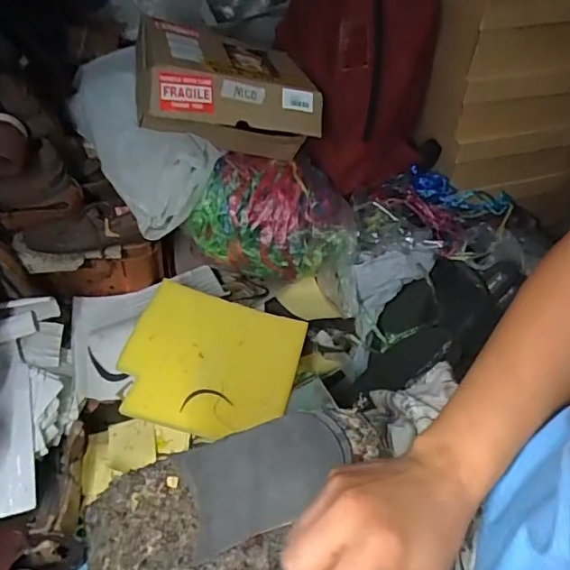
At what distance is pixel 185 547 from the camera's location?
0.389m

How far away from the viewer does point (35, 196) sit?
0.773 metres

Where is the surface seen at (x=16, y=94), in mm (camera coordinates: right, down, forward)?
(-396, -281, 761)

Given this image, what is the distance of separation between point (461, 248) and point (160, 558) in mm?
768

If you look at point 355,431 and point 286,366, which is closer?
point 355,431

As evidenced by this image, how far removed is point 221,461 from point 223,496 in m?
0.026

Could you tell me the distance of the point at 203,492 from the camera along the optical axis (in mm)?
406

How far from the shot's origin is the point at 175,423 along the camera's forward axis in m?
0.777

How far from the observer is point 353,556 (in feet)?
0.932

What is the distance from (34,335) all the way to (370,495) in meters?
0.703

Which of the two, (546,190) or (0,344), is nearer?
(0,344)

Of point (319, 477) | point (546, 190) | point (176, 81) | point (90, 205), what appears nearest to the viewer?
point (319, 477)

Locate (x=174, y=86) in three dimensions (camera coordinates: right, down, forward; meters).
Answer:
(-0.150, -0.269, 0.699)

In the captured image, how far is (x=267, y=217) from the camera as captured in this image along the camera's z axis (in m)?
0.843

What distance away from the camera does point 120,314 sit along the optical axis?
95.2 cm

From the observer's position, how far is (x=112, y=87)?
0.789 metres

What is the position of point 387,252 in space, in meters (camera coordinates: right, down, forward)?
(0.180, -0.056, 0.907)

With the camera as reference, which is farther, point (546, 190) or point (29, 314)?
point (546, 190)

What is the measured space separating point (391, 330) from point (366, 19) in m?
0.525

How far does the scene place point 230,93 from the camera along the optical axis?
742 mm

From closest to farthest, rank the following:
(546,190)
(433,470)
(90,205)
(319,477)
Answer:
1. (433,470)
2. (319,477)
3. (90,205)
4. (546,190)

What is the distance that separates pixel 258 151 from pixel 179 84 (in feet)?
0.605

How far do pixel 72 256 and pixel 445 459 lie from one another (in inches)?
27.95
